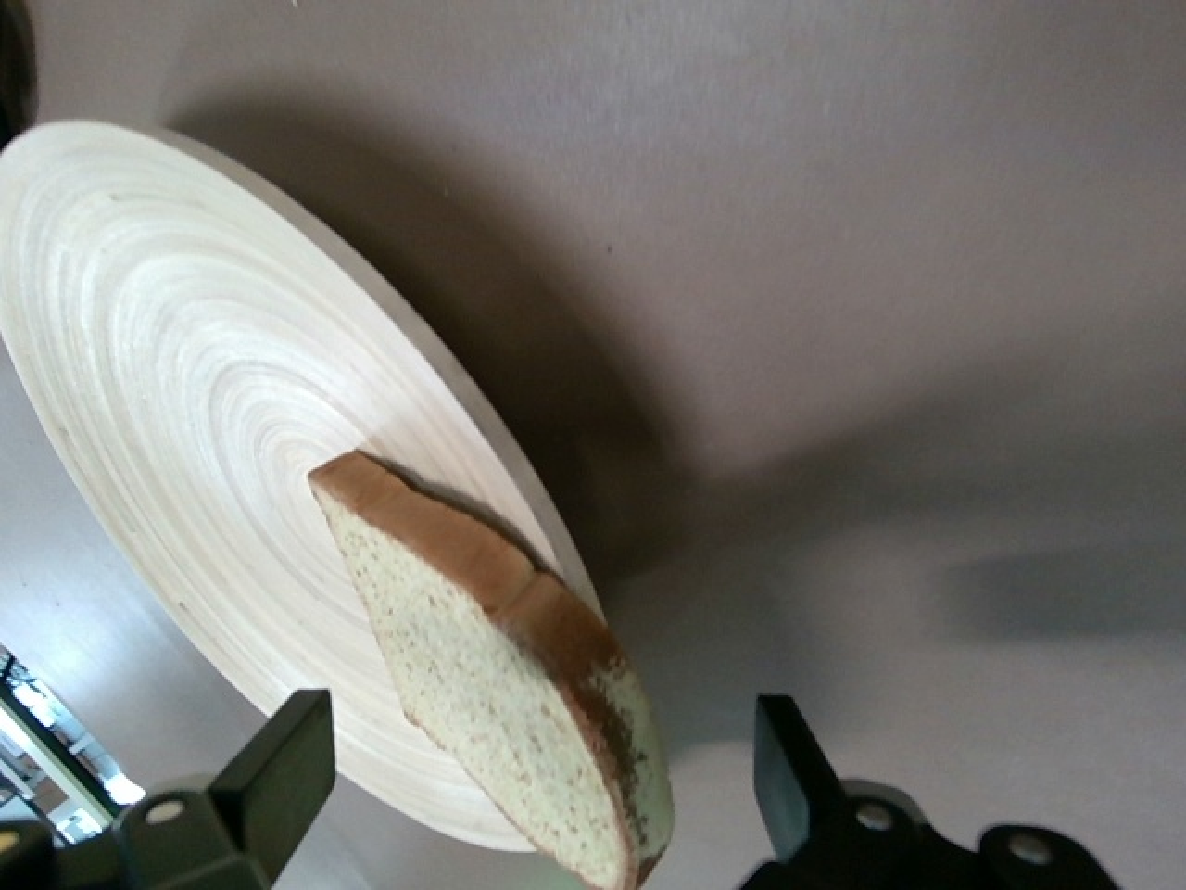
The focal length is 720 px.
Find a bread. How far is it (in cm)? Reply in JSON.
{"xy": [501, 696], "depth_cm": 18.6}
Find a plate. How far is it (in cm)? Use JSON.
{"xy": [167, 408], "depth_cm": 29.1}
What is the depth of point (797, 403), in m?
0.166
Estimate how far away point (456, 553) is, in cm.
18.3
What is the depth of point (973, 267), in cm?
13.2
